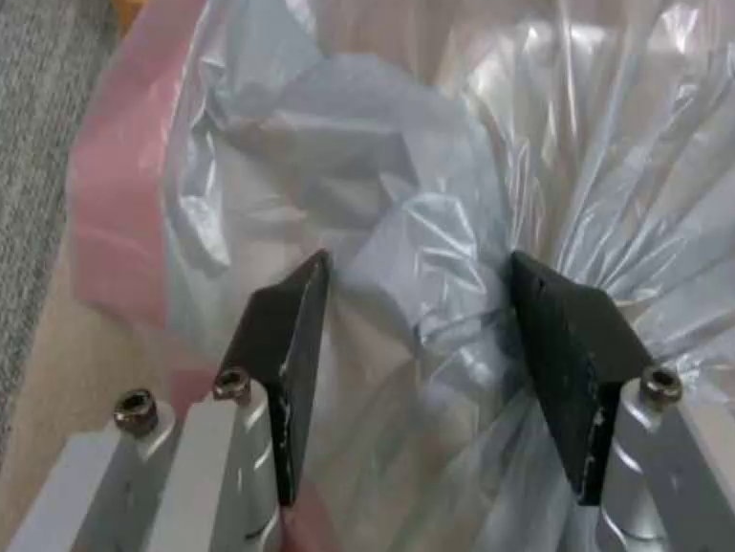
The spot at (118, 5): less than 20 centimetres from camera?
No.

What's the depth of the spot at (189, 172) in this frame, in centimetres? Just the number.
15.1

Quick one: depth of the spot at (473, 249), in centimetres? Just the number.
14.0

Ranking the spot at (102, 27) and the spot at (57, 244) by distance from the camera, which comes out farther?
spot at (102, 27)

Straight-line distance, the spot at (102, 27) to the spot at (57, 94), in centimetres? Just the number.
6.6

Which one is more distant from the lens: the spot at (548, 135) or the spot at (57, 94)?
spot at (57, 94)

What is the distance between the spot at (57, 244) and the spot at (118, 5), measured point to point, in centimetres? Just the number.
15.2

